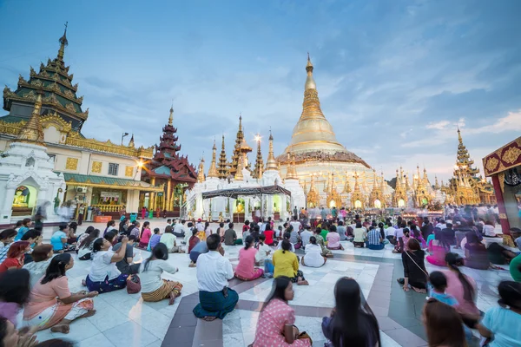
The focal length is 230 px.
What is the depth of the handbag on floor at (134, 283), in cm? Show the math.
Edges: (133, 274), (133, 293)
True size ~ 37.3 cm
Size in pixels = 293 - 274 = 19 px
Distance from the camera = focal length * true size / size in pixels = 230 * 37.3 / 19 = 451.5 cm
